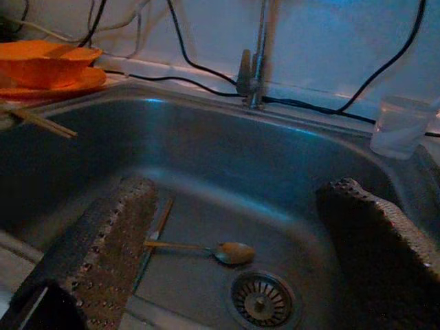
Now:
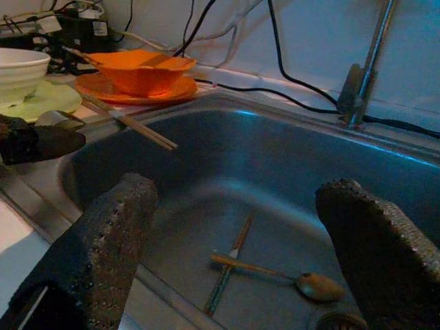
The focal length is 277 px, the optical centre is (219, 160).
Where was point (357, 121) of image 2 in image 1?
[257, 102]
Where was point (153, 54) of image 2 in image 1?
[56, 45]
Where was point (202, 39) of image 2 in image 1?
[107, 29]
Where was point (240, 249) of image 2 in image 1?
[161, 230]
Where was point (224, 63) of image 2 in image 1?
[135, 54]
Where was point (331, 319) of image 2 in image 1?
[244, 278]
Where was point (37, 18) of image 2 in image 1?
out of view
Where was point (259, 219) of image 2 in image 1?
[179, 201]
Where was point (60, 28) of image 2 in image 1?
out of view
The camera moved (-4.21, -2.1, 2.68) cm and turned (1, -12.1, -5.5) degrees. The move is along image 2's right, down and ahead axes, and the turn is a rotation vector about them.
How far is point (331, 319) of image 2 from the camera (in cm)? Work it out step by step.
In image 1: (244, 278)
Lens distortion: small
Corrected for the turn = (244, 278) rotated by (-1, 12.1, 5.5) degrees = (293, 293)
Disparity in x = 293 - 331 = -38 px
Pixels from centre = 293 - 219 = 74 px
Depth = (focal length × move right - pixels from centre × move ahead) / disparity = (277 × (-4.21) - 74 × 2.68) / (-38) = (-1166.17 - 198.32) / (-38) = -1364.49 / (-38) = 35.9 cm
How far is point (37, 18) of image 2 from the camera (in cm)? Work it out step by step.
In image 1: out of view, so can't triangulate
Depth by eye ≈ 69.1 cm
